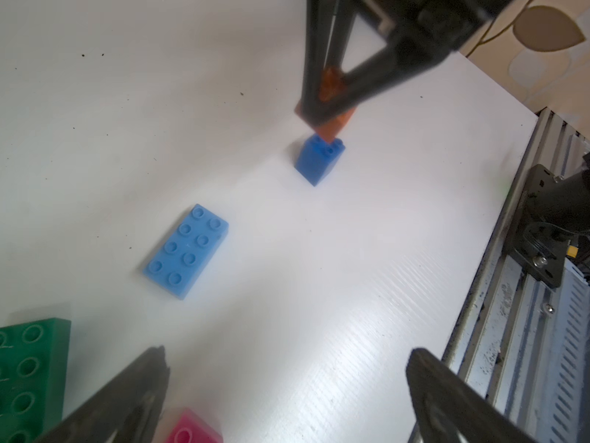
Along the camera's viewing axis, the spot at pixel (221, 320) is 18.6 cm out.
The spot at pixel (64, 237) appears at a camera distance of 17.7 cm.
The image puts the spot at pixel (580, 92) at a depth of 46.3 cm.
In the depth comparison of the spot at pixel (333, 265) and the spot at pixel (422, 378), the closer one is the spot at pixel (422, 378).
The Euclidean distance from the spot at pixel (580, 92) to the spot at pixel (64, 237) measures 78.0 cm.
